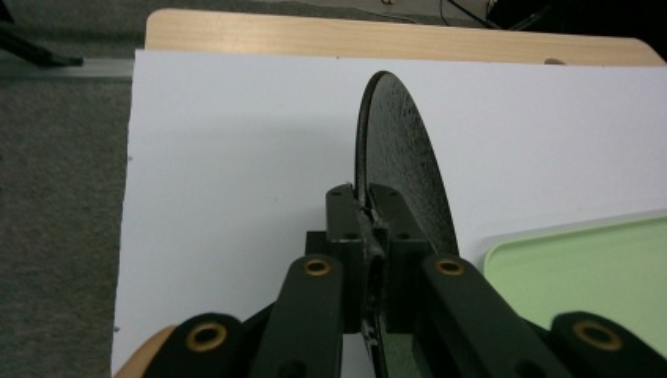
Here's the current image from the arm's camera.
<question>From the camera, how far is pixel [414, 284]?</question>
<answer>Seen from the camera, pixel [414, 284] lies at a depth of 7.8 cm.</answer>
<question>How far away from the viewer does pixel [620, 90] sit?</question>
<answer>Pixel [620, 90] sits 47.3 cm from the camera.</answer>
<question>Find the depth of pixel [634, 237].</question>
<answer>Relative to the camera, pixel [634, 237] sits at a depth of 33.8 cm.</answer>
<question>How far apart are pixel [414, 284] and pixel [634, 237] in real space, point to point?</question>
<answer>From pixel [414, 284] to pixel [634, 237] it is 38.4 cm.</answer>
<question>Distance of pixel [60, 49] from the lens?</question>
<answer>From the lens, pixel [60, 49] is about 111.0 cm away.</answer>
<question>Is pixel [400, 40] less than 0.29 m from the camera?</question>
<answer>no</answer>
